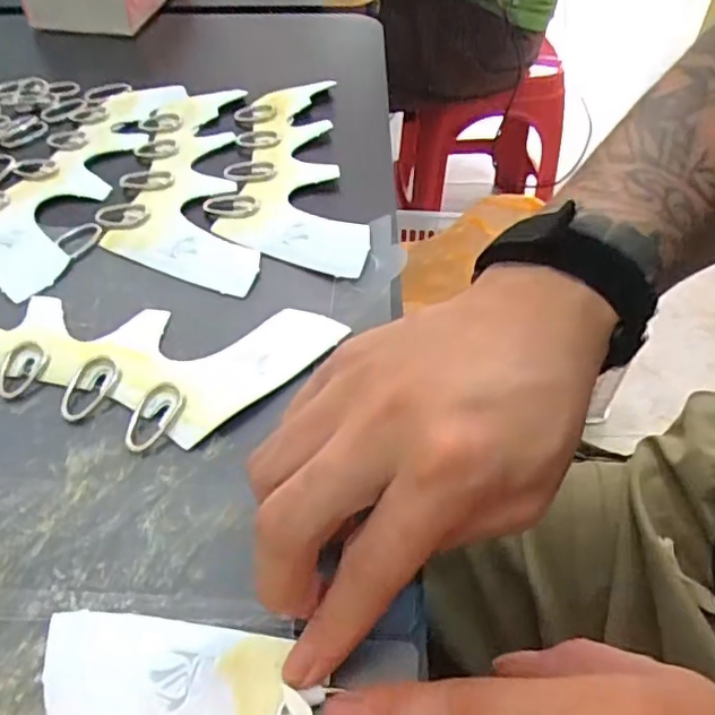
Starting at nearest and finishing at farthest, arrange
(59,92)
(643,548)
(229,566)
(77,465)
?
1. (229,566)
2. (77,465)
3. (643,548)
4. (59,92)

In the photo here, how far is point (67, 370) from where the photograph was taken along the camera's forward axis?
11.91 inches

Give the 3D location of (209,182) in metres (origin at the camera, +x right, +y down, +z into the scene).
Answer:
(-0.092, -0.109, 0.404)

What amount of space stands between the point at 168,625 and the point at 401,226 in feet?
3.59

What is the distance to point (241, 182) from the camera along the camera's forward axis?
404 millimetres

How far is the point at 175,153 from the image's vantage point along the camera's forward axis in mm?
424

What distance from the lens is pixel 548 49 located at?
1.21 metres

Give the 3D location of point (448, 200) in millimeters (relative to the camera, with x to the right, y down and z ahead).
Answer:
(239, -411, 1693)

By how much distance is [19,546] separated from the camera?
0.25 meters

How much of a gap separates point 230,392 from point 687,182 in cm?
21.4

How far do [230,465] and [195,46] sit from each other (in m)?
0.50

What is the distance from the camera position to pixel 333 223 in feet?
1.19

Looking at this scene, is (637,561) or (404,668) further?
(637,561)

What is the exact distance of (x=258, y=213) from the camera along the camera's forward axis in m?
0.38

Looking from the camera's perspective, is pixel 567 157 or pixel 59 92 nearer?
pixel 59 92

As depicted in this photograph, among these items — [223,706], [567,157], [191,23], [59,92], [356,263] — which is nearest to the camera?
[223,706]

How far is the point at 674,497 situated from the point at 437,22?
86.2cm

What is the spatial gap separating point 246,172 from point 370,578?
11.42 inches

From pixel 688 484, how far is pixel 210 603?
0.30 m

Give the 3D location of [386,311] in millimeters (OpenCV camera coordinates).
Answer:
(14, -23, 318)

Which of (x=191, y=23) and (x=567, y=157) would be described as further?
(x=567, y=157)

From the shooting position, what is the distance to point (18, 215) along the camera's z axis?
0.38 metres

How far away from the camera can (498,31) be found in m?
1.06
